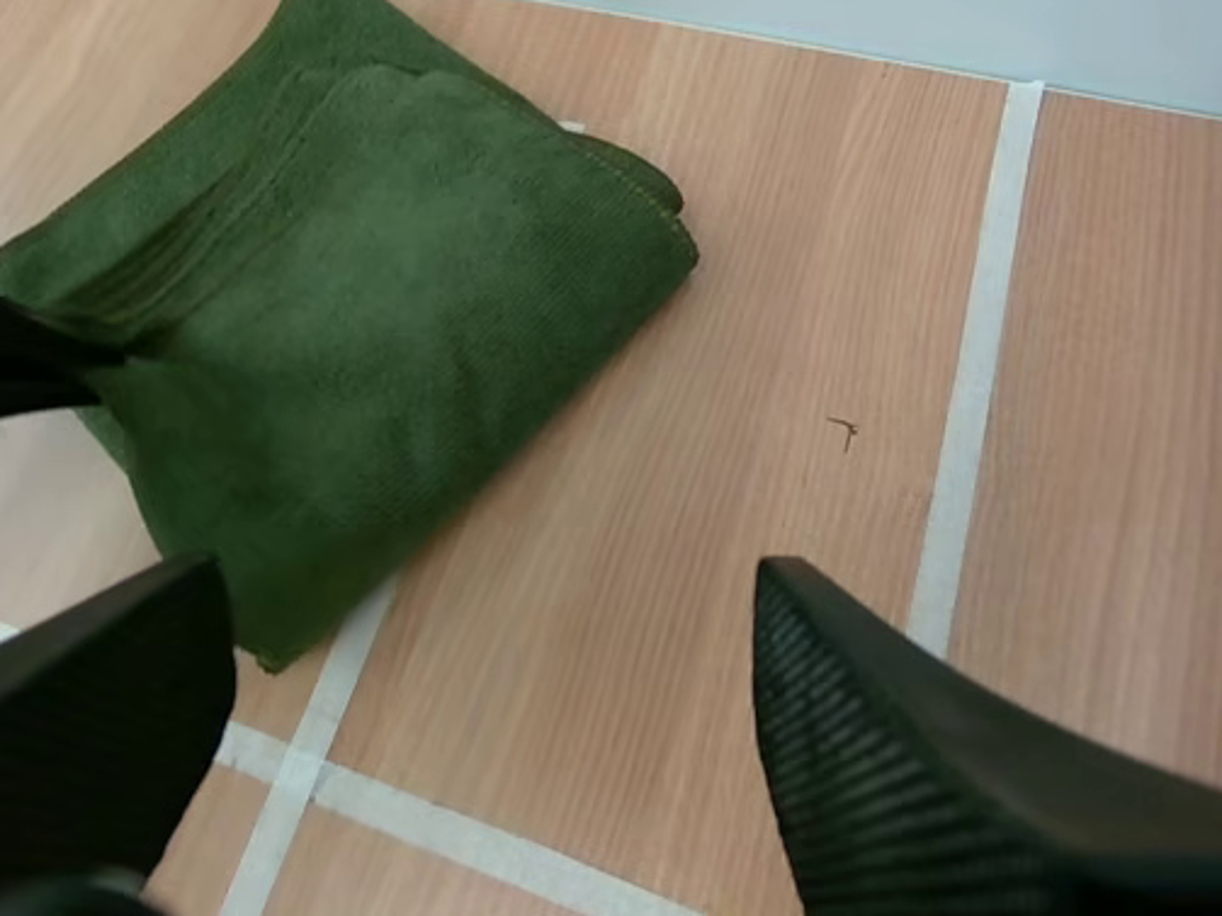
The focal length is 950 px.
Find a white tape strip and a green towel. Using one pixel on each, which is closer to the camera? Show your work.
White tape strip: pixel (943, 550), depth ≈ 28.5 cm
Green towel: pixel (360, 270), depth ≈ 31.8 cm
Compare the depths: 28.5 < 31.8
Answer: white tape strip
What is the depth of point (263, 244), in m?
0.34
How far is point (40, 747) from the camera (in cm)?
7.6
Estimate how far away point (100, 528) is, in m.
0.32
